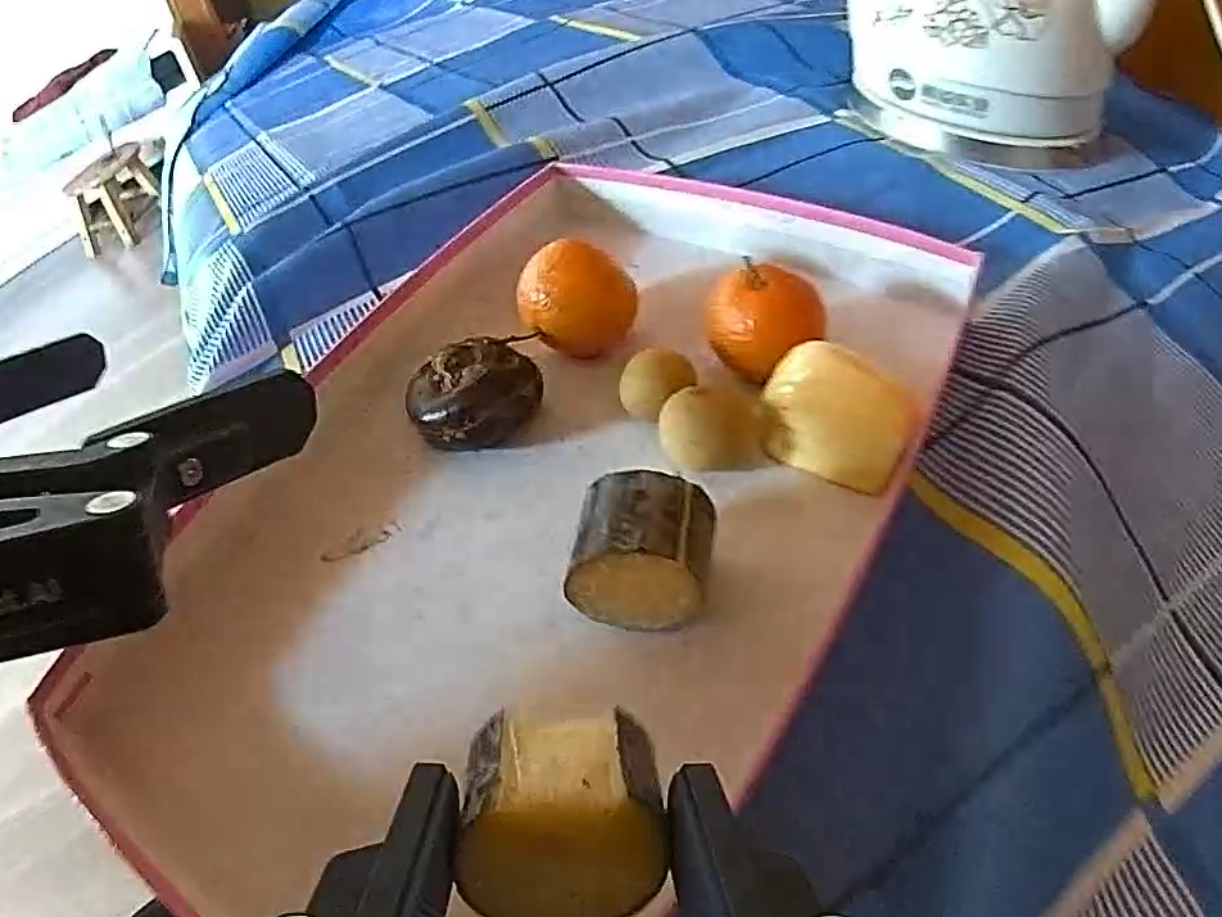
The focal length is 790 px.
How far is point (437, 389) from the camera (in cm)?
24.7
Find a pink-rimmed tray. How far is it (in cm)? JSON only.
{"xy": [772, 218], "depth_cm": 27.6}
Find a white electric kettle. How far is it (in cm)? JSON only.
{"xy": [977, 0], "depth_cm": 25.5}
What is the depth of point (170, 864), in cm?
18.9
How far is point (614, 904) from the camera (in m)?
0.109
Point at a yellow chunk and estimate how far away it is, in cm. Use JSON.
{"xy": [842, 418], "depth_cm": 21.0}
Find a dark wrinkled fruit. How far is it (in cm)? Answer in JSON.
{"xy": [473, 394], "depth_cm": 24.0}
